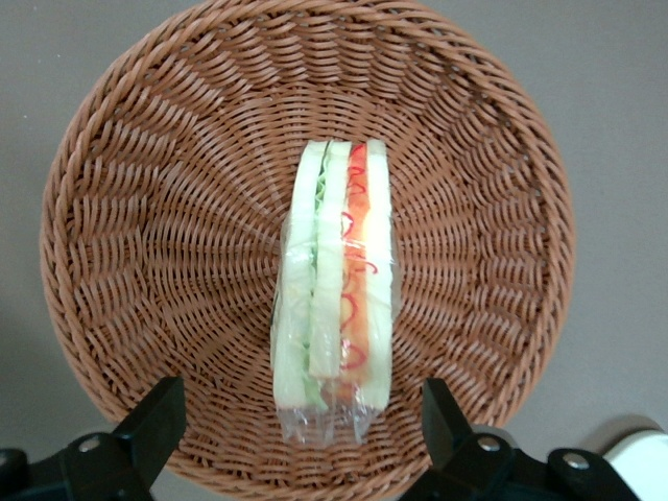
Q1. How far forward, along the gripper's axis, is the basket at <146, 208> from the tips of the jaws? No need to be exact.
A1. 10 cm.

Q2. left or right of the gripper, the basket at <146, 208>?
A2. Left.

